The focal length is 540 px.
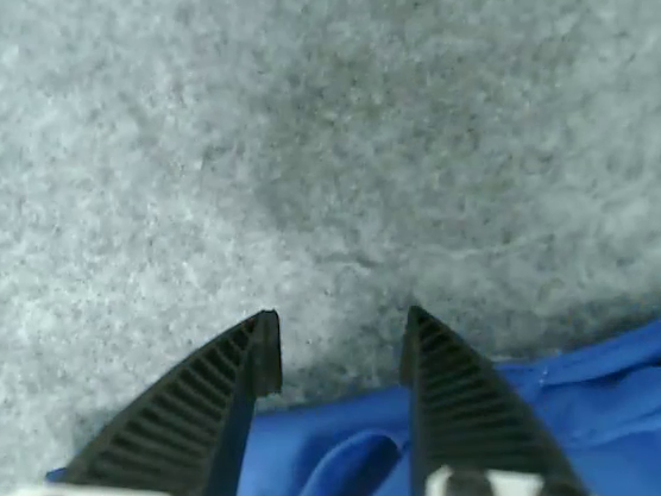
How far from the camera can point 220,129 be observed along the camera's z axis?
0.142 meters

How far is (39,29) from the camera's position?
13.4 centimetres

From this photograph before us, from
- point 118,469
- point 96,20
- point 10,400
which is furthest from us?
point 10,400

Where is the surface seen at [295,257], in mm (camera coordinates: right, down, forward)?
(-10, 3, 151)

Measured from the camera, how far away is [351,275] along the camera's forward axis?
0.153 m

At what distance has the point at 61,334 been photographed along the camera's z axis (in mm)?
156

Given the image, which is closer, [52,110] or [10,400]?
[52,110]

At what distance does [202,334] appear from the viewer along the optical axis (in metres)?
0.157

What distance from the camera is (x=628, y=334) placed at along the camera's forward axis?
0.511 ft

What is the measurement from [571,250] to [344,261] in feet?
0.207

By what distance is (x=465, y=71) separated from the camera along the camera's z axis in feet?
0.458

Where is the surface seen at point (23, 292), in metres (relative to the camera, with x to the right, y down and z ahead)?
(-0.088, 0.013, 0.152)

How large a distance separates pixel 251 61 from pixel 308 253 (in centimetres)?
5.4

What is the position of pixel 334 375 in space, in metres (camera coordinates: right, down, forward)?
(0.001, 0.038, 0.161)

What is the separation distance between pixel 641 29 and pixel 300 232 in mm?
102

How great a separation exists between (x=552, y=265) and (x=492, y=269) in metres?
0.016

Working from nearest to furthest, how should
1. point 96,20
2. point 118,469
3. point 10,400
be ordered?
point 118,469 < point 96,20 < point 10,400

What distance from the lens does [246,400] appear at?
11.2cm

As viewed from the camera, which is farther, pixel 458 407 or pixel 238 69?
pixel 238 69

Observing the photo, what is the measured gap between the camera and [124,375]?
16.0cm

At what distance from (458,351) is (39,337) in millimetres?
120

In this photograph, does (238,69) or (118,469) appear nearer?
(118,469)

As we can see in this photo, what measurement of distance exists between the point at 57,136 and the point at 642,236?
16.1 centimetres
